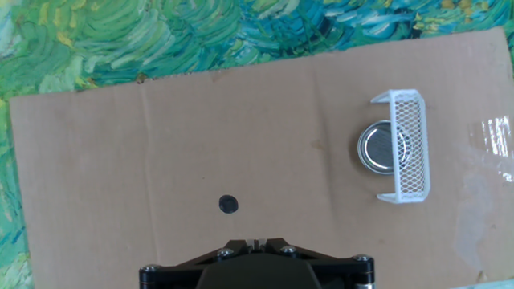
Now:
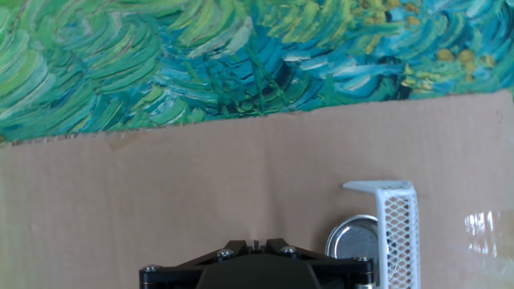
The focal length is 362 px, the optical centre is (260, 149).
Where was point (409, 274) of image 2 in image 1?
[420, 161]
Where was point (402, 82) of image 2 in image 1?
[414, 26]
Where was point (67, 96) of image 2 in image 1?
[183, 49]
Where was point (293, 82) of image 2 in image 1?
[332, 30]
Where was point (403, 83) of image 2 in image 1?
[415, 26]
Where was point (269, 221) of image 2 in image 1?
[317, 128]
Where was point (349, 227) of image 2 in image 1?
[375, 130]
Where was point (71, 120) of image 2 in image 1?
[187, 64]
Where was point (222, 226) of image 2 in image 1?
[285, 131]
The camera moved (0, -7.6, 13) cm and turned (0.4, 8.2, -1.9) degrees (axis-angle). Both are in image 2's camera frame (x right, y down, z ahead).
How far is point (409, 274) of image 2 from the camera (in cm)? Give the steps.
Match in image 1: (420, 161)
Lens distortion: small
Without the rotation = (420, 161) rotated by (-0.4, -8.2, 1.9) degrees = (361, 167)
Parallax in y = 167 − 274 = -107 px
Pixels from centre = 167 − 149 = 18 px
Depth = (focal length × move down − pixels from centre × move ahead) / parallax = (362 × (-7.6) − 18 × 13) / (-107) = (-2751.2 − 234) / (-107) = -2985.2 / (-107) = 27.9 cm
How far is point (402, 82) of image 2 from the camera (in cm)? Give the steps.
Match in image 1: (414, 26)
Lens distortion: small
Without the rotation = (414, 26) rotated by (-0.4, -8.2, 1.9) degrees = (359, 39)
Parallax in x = 359 − 402 = -43 px
Pixels from centre = 359 − 260 = 99 px
Depth = (focal length × move right − pixels from centre × move ahead) / parallax = (362 × 0 − 99 × 13) / (-43) = (0 − 1287) / (-43) = -1287 / (-43) = 29.9 cm
